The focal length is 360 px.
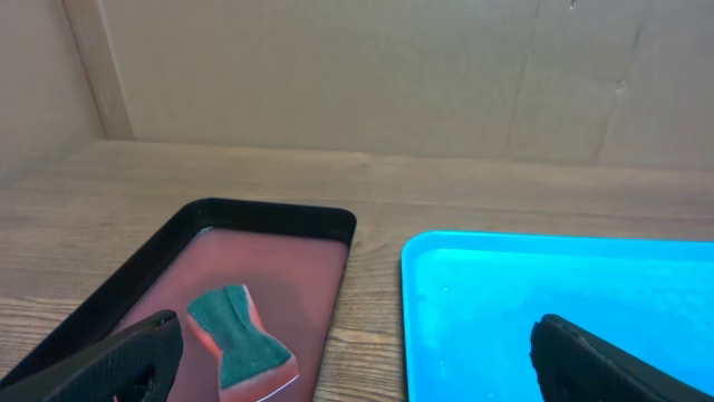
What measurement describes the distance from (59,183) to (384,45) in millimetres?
517

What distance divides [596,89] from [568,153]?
0.103 meters

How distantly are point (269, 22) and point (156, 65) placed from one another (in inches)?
8.55

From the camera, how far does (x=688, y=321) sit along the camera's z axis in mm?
306

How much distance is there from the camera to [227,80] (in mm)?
607

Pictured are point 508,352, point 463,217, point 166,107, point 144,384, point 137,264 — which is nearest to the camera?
point 144,384

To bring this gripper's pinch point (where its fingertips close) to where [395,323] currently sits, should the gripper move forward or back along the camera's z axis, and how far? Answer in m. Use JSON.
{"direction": "forward", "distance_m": 0.210}

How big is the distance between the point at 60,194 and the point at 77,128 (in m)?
0.221

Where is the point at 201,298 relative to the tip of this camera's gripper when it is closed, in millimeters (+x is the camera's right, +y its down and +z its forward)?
(-123, 42, 189)

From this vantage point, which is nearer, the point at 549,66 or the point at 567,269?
the point at 567,269

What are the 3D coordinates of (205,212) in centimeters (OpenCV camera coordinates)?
(-16.8, 1.1, 39.7)

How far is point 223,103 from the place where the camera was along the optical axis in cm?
62.7

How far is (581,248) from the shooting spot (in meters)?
0.380

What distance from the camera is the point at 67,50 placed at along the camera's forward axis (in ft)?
1.999

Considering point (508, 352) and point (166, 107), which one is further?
point (166, 107)

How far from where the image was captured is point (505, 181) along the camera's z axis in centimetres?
53.5

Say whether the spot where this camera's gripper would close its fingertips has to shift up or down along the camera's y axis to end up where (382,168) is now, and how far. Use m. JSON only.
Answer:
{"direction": "up", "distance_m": 0.088}

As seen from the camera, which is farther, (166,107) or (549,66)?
(166,107)

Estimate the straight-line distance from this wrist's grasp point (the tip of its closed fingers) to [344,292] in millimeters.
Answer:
246

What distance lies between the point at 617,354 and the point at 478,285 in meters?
0.283

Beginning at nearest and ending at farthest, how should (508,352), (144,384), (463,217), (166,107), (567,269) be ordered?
(144,384) < (508,352) < (567,269) < (463,217) < (166,107)

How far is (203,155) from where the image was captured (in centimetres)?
60.8

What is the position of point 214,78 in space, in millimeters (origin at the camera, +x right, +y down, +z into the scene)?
(-243, -208, 607)

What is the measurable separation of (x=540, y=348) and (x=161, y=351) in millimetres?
94

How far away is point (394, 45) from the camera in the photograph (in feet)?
1.799

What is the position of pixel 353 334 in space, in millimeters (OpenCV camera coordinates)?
(-5, 107, 295)

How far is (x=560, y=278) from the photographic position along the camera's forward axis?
1.148 feet
